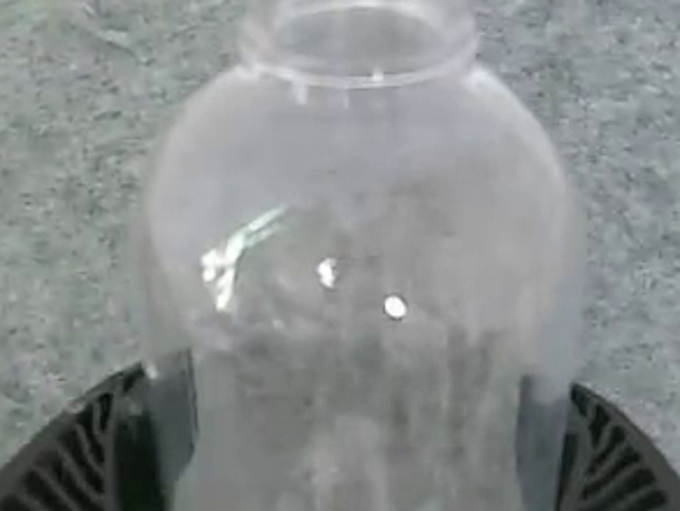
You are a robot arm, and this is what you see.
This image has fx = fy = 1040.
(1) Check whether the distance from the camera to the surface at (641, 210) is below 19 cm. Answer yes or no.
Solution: no
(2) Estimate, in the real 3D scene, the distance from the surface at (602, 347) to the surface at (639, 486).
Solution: 187 mm
